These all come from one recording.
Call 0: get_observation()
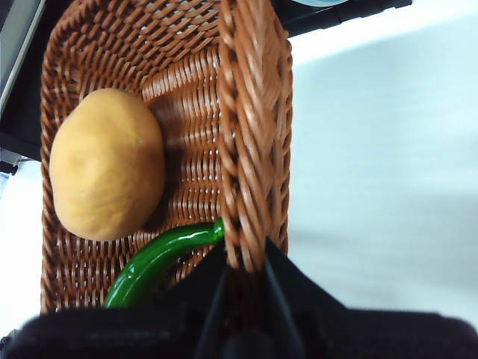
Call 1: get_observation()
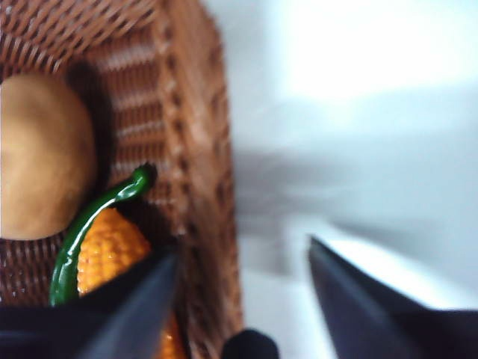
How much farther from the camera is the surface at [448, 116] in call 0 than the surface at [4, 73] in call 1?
6.7cm
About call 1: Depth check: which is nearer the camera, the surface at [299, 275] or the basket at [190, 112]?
the basket at [190, 112]
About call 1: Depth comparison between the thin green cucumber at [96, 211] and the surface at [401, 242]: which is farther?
the thin green cucumber at [96, 211]
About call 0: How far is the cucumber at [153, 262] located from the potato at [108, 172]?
5.4cm
